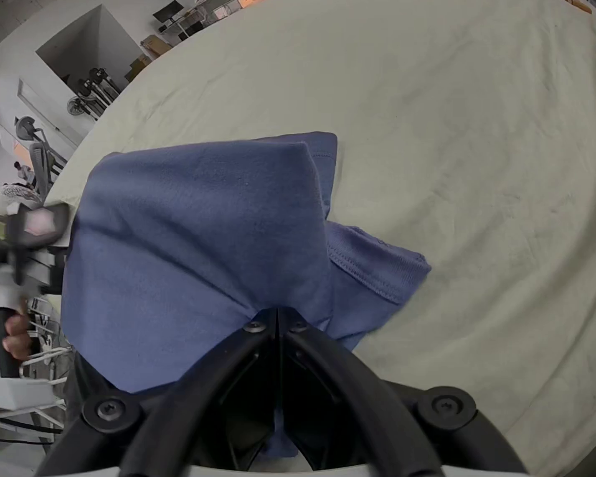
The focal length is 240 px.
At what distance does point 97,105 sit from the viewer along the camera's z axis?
9.857 ft

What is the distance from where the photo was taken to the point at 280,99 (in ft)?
0.594

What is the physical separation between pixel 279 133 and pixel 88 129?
5001 mm

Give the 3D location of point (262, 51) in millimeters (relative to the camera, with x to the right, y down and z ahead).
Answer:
(-45, -258, 257)

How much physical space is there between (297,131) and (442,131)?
9.7 cm

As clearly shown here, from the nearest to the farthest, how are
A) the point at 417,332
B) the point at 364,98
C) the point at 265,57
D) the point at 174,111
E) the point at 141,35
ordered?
the point at 417,332
the point at 364,98
the point at 265,57
the point at 174,111
the point at 141,35

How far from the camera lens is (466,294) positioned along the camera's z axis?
0.275 feet

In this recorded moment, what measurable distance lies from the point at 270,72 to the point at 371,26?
0.442 feet

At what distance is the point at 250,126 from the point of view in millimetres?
181

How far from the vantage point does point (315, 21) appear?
0.811 ft

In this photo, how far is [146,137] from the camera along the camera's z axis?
0.281 m

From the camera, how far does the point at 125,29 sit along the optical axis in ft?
9.024

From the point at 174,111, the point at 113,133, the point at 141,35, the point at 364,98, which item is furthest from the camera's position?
the point at 141,35

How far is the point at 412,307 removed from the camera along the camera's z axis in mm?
90

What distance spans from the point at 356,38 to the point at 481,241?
0.233m

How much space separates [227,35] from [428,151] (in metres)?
0.592

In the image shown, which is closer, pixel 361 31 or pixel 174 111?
pixel 361 31

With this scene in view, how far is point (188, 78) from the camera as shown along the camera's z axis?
13.40 inches

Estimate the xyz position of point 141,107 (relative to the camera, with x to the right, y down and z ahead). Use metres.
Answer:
(-0.355, -0.289, 0.401)

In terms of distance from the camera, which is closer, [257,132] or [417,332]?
[417,332]

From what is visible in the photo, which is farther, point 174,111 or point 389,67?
point 174,111

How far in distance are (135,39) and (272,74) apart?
612.9cm

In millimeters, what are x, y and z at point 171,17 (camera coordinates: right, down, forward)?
(-2924, -5113, 3323)
